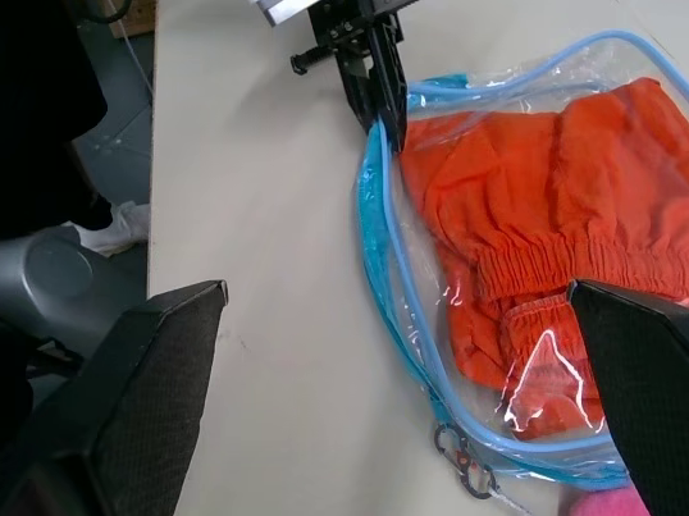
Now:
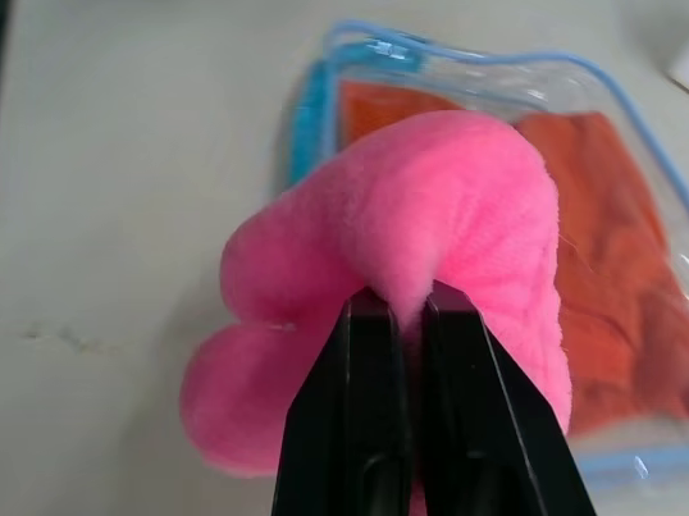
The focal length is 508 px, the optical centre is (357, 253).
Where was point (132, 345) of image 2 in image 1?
[257, 331]
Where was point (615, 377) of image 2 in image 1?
hidden
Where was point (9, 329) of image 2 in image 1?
hidden
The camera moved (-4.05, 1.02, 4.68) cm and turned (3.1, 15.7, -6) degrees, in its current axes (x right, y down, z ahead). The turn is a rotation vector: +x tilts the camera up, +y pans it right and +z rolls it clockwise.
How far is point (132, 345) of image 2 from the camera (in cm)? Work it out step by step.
In image 1: (257, 331)
Lens distortion: small
Without the rotation = (257, 331) rotated by (-3.1, -15.7, 6) degrees = (88, 349)
Parallax in x = 88 - 132 = -44 px
Pixels from centre = 88 - 357 = -269 px
Depth = (focal length · move right - pixels from centre · move ahead) / parallax = (508 · (-4.05) - (-269) · 4.68) / (-44) = (-2057.4 - (-1258.92)) / (-44) = -798.48 / (-44) = 18.1 cm
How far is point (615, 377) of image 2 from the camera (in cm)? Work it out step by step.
In image 1: hidden, so can't triangulate
Estimated depth ≈ 21.6 cm
